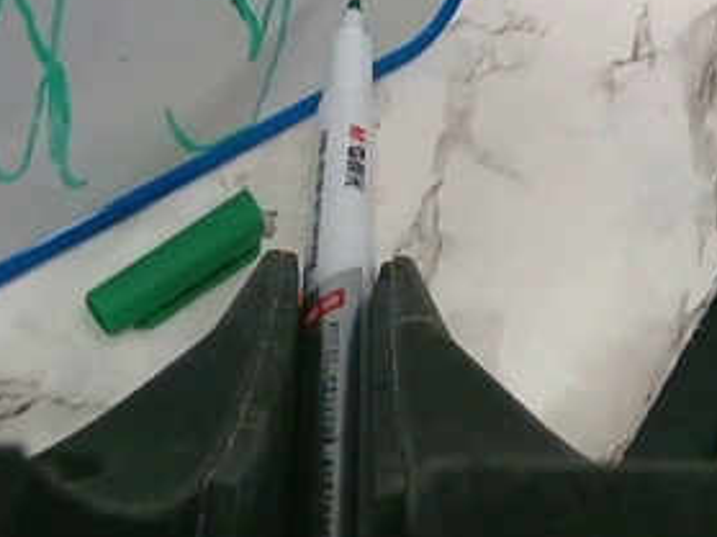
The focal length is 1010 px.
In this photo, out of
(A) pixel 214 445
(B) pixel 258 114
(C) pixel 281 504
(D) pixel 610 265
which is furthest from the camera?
(D) pixel 610 265

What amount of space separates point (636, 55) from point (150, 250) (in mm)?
156

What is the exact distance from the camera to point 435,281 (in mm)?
252

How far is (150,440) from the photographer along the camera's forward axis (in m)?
0.083

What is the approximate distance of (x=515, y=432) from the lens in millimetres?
87

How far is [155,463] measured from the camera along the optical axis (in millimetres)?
77

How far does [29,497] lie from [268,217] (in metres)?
0.197

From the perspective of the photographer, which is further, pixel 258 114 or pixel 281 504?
pixel 258 114

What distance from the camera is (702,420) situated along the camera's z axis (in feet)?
0.926

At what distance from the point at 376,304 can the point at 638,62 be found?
0.637 ft

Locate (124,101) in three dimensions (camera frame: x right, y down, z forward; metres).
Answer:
(-0.045, -0.032, 0.194)

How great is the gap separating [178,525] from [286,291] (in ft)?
0.226

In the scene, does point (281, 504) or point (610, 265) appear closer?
point (281, 504)

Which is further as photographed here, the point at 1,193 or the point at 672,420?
the point at 672,420

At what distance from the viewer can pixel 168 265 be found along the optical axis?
0.217 m

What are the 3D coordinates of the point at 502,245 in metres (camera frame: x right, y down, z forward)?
(0.037, -0.006, 0.261)

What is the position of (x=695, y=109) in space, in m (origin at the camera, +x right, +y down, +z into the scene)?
(0.101, -0.048, 0.297)

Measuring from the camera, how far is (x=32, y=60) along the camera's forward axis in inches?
6.73

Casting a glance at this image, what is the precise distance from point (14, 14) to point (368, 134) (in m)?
0.061

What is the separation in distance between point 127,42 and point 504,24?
5.00 inches

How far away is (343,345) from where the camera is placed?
0.127 metres

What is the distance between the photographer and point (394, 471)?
0.249ft

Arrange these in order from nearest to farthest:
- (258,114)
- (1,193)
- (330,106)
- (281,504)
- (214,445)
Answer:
(214,445), (281,504), (330,106), (1,193), (258,114)
